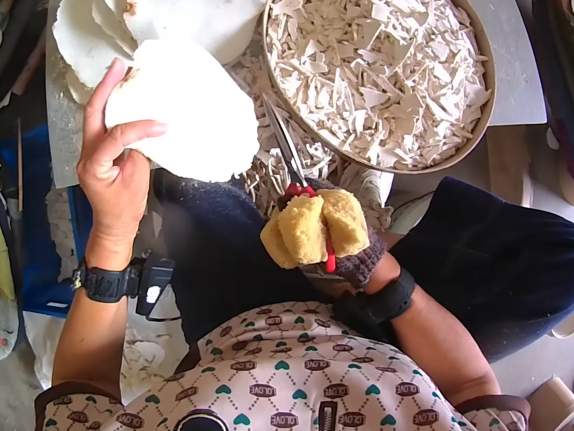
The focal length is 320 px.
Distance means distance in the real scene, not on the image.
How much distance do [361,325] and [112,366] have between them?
28.0 centimetres

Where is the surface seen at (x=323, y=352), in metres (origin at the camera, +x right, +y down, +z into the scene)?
(0.037, 0.121, 0.262)

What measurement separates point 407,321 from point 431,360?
0.169ft

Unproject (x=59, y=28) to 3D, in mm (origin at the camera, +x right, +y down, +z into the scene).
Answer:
(-310, -275, 305)

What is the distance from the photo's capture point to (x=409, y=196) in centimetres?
72.5

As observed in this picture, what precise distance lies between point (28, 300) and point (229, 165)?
96.8 cm

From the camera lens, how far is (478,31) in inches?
12.46

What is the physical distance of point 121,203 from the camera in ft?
0.771

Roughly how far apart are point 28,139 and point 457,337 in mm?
1181

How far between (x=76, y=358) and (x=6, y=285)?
0.637m

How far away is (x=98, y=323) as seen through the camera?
25.6 centimetres

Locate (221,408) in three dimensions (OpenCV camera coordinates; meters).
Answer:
(-0.037, 0.132, 0.182)

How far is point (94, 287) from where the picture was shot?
249 millimetres

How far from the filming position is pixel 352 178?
0.512 metres

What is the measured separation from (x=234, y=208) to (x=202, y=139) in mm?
237

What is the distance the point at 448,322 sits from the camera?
297 millimetres

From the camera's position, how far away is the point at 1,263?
57.8cm

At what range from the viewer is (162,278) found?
29.4cm
